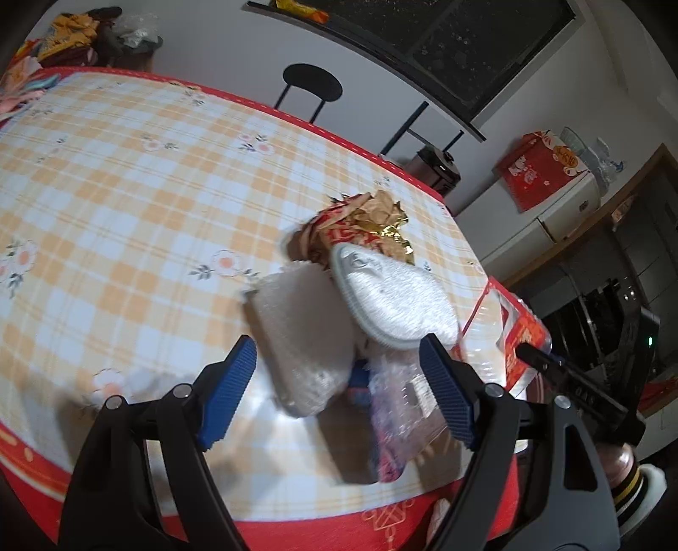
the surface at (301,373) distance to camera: 19 cm
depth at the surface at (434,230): 52 cm
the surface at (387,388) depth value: 19 cm
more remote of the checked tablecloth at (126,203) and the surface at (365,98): the surface at (365,98)
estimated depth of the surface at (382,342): 16 cm
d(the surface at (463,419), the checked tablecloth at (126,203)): 33 cm
